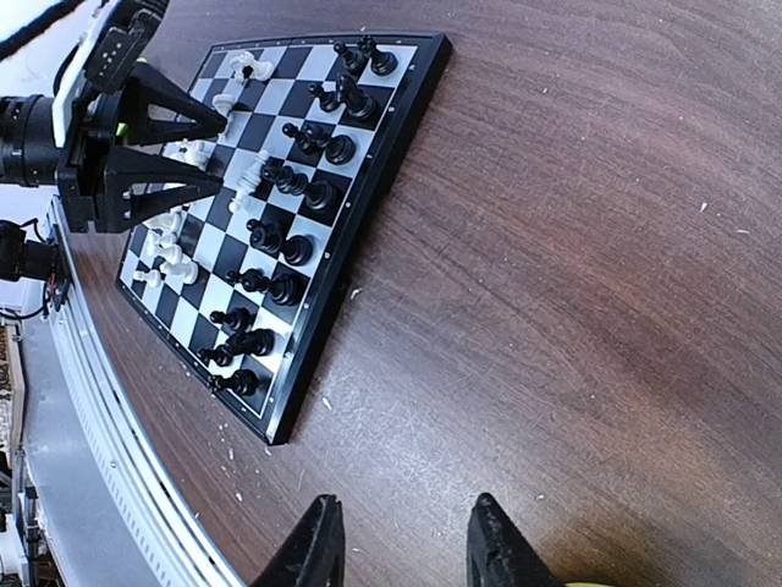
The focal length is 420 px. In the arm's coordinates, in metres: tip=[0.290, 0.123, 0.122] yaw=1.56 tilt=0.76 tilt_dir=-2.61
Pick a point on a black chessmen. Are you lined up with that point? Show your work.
Black chessmen: pixel (384, 60)
Spot straight below the gripper: (506, 443)
Offset right in the picture: about -0.047 m
Offset up in the picture: about 0.223 m
Picture right, in the arm's axes = (cos(yaw), sin(yaw)) = (cos(1.56), sin(1.56)) = (0.011, 1.000)
Picture up, in the arm's axes = (-sin(yaw), cos(yaw)) = (-1.000, 0.011)
Move = offset right * picture right + offset up * picture up = -0.047 * (0.011, 1.000) + 0.223 * (-1.000, 0.011) = (-0.224, -0.045) m
Goal = tip + move = (0.290, 0.123) + (-0.224, -0.045) = (0.066, 0.078) m
Length of the move = sqrt((-0.224)^2 + (-0.045)^2) = 0.228 m
Lined up (within 0.02 m)? 0.228 >= 0.02, so no
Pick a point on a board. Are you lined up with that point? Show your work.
Board: pixel (177, 308)
Spot straight below the gripper: (506, 443)
Offset right in the picture: about -0.248 m
Offset up in the picture: about 0.088 m
Picture right, in the arm's axes = (cos(yaw), sin(yaw)) = (cos(1.56), sin(1.56)) = (0.011, 1.000)
Picture up, in the arm's axes = (-sin(yaw), cos(yaw)) = (-1.000, 0.011)
Move = offset right * picture right + offset up * picture up = -0.248 * (0.011, 1.000) + 0.088 * (-1.000, 0.011) = (-0.091, -0.247) m
Goal = tip + move = (0.290, 0.123) + (-0.091, -0.247) = (0.199, -0.124) m
Length of the move = sqrt((-0.091)^2 + (-0.247)^2) = 0.263 m
Lined up (within 0.02 m)? 0.263 >= 0.02, so no
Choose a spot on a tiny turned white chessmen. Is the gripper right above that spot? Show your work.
Tiny turned white chessmen: pixel (246, 66)
Spot straight below the gripper: (506, 443)
Offset right in the picture: about -0.186 m
Offset up in the picture: about 0.293 m
Picture right, in the arm's axes = (cos(yaw), sin(yaw)) = (cos(1.56), sin(1.56)) = (0.011, 1.000)
Picture up, in the arm's axes = (-sin(yaw), cos(yaw)) = (-1.000, 0.011)
Move = offset right * picture right + offset up * picture up = -0.186 * (0.011, 1.000) + 0.293 * (-1.000, 0.011) = (-0.295, -0.183) m
Goal = tip + move = (0.290, 0.123) + (-0.295, -0.183) = (-0.005, -0.060) m
Length of the move = sqrt((-0.295)^2 + (-0.183)^2) = 0.347 m
Lined up (within 0.02 m)? 0.347 >= 0.02, so no
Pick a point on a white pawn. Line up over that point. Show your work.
White pawn: pixel (186, 269)
Spot straight below the gripper: (506, 443)
Offset right in the picture: about -0.224 m
Offset up in the picture: about 0.115 m
Picture right, in the arm's axes = (cos(yaw), sin(yaw)) = (cos(1.56), sin(1.56)) = (0.011, 1.000)
Picture up, in the arm's axes = (-sin(yaw), cos(yaw)) = (-1.000, 0.011)
Move = offset right * picture right + offset up * picture up = -0.224 * (0.011, 1.000) + 0.115 * (-1.000, 0.011) = (-0.117, -0.223) m
Goal = tip + move = (0.290, 0.123) + (-0.117, -0.223) = (0.173, -0.100) m
Length of the move = sqrt((-0.117)^2 + (-0.223)^2) = 0.252 m
Lined up before moving (within 0.02 m)? 0.252 >= 0.02, so no
